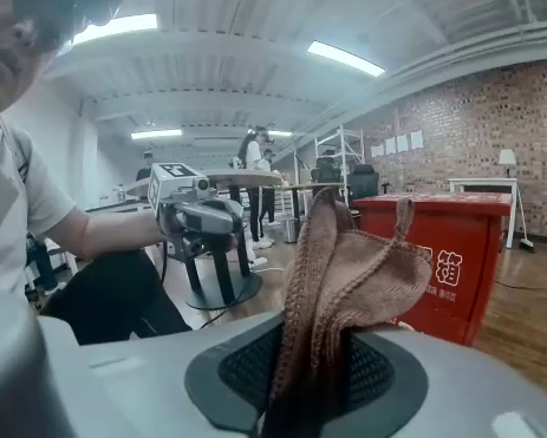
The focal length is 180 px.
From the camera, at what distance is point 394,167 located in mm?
2591

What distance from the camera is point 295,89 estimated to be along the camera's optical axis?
10.488ft

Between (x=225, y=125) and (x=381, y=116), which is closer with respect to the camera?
(x=381, y=116)

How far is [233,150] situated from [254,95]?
257.7 centimetres

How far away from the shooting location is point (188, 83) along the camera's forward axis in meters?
2.89

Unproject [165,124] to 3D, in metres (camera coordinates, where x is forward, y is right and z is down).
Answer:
(4.516, -3.076, -2.609)

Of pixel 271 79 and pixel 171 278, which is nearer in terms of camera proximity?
pixel 171 278

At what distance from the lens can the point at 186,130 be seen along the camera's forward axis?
4.93m

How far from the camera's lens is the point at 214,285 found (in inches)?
47.60

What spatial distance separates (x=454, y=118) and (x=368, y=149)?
1725 millimetres

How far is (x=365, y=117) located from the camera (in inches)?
119.87

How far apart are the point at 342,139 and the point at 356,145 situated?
0.59 m

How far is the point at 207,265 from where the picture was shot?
5.440ft

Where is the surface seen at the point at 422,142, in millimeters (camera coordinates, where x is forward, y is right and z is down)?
(2011, 2191, -1236)

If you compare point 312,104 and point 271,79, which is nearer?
point 271,79

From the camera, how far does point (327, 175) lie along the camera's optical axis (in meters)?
2.69

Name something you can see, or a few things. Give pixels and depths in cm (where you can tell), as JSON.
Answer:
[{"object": "cloth", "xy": [337, 275]}, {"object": "red box", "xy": [443, 254], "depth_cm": 20.7}]

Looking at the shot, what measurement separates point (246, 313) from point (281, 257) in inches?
33.43
